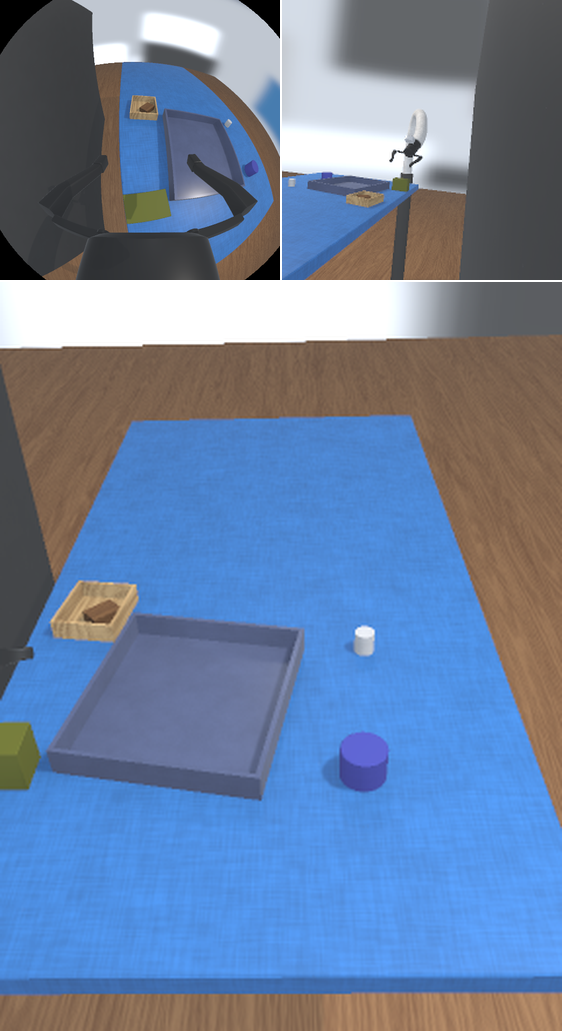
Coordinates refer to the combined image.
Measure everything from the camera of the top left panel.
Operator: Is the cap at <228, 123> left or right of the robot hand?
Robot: right
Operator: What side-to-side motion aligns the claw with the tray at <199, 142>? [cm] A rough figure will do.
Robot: right by 17 cm
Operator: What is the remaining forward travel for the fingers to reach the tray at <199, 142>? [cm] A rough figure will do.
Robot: 18 cm
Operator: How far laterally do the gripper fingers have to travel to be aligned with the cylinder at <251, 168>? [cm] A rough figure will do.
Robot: right by 36 cm
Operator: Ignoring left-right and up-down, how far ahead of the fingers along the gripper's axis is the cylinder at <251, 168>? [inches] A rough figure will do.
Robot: 3 in
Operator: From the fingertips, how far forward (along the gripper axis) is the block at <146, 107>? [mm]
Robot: 259 mm
